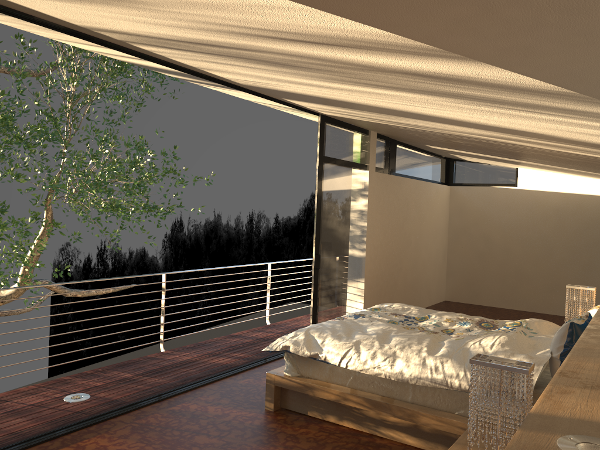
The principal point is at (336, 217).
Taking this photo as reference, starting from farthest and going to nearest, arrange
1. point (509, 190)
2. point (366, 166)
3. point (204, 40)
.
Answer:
1. point (509, 190)
2. point (366, 166)
3. point (204, 40)

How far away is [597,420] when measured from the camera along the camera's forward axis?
1.26 m

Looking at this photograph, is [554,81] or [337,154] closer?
[554,81]

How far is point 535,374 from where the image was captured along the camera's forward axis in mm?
2853

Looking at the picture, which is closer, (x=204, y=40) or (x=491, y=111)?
(x=204, y=40)

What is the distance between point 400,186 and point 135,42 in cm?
457

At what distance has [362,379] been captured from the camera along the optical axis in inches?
135

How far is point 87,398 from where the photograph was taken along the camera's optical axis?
3.78 m

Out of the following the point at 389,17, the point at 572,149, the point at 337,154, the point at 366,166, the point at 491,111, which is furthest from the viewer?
the point at 366,166

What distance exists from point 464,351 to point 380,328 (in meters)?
0.76

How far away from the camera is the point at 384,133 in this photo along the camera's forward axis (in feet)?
21.1

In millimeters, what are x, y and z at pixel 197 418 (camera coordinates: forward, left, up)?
(3548, 950, -1376)

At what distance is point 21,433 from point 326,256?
10.6 ft

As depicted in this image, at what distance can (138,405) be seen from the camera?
3.69m

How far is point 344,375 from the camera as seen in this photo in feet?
11.5

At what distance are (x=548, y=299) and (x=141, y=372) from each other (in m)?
6.16

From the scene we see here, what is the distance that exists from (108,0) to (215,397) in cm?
286

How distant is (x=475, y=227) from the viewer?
8.68 metres

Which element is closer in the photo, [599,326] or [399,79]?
[599,326]

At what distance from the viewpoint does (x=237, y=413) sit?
3.66m

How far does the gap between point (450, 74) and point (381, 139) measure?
4.19 meters

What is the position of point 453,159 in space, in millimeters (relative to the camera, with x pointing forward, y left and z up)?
(8978, -2029, 998)

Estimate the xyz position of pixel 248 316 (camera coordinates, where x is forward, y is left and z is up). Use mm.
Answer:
(39319, 6697, -7551)
